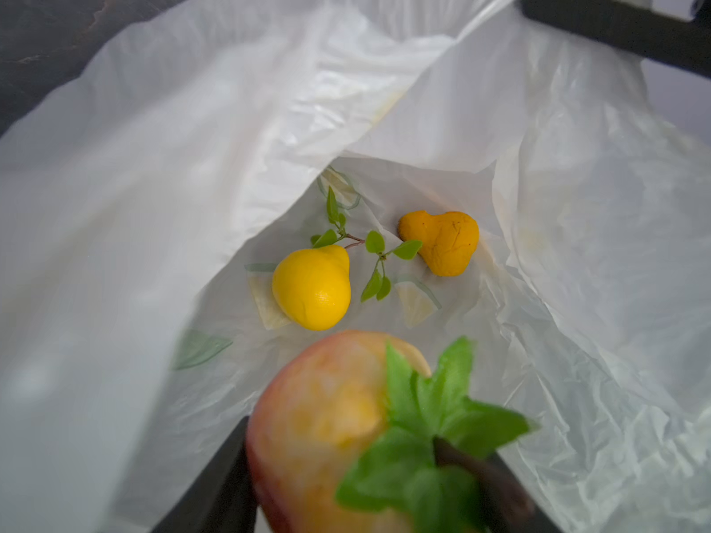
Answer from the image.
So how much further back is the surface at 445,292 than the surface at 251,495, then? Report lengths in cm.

approx. 23.6 centimeters

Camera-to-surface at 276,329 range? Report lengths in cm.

approx. 23.3 centimeters

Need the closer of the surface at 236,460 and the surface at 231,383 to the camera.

the surface at 236,460

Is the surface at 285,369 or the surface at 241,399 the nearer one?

the surface at 285,369

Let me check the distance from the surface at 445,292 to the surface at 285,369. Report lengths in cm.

approx. 25.4 centimeters

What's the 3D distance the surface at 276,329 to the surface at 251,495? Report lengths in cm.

approx. 15.8 centimeters

